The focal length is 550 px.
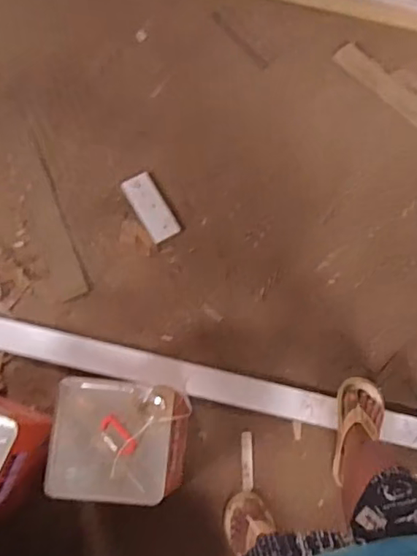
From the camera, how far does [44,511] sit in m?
1.288

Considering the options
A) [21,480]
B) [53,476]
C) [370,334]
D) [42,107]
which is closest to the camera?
[53,476]

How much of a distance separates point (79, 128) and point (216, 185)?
0.394m

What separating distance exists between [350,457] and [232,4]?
128.0cm

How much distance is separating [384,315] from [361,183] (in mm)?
361

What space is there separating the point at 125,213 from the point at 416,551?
3.789ft

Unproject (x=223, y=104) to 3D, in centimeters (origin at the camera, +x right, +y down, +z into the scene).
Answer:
(5.0, -45.7, 156.6)

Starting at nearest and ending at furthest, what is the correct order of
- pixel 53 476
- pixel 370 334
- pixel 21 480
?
pixel 53 476, pixel 21 480, pixel 370 334

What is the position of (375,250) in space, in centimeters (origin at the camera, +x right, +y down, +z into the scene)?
(45.1, -7.0, 145.2)

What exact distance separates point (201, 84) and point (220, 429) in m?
0.933

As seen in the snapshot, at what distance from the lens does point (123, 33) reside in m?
1.688

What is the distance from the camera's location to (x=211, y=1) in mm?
1673

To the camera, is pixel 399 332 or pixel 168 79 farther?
pixel 168 79

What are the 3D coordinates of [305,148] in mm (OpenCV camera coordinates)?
(264, -333, 1488)

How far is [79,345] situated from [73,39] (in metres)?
0.874

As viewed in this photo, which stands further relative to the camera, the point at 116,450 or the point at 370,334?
the point at 370,334

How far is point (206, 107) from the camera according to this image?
61.89 inches

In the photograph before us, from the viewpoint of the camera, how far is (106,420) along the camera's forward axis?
3.636ft

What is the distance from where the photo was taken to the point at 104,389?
3.678 feet

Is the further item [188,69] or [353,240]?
[188,69]

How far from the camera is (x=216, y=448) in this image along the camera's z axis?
4.318 ft

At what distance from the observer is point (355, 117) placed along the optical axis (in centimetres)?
150.1

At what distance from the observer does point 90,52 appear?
1.672m
